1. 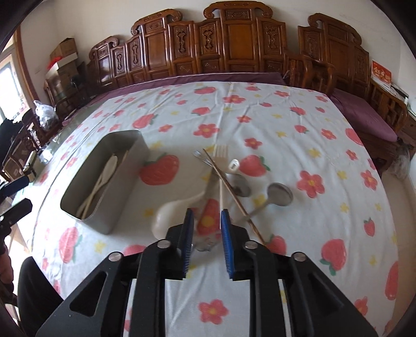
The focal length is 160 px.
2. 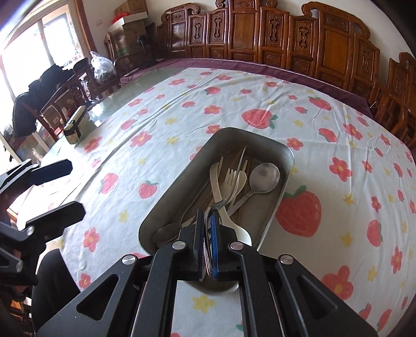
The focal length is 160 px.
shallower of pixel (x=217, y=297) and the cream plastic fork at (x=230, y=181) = Pixel (x=217, y=297).
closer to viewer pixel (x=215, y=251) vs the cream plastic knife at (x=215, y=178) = Pixel (x=215, y=251).
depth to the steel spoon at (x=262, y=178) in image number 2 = 0.220 metres.
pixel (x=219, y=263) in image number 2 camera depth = 0.071 metres.
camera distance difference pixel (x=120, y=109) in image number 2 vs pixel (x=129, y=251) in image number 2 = 0.284 metres.
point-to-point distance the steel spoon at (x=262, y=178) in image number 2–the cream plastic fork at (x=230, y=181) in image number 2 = 0.049 metres.
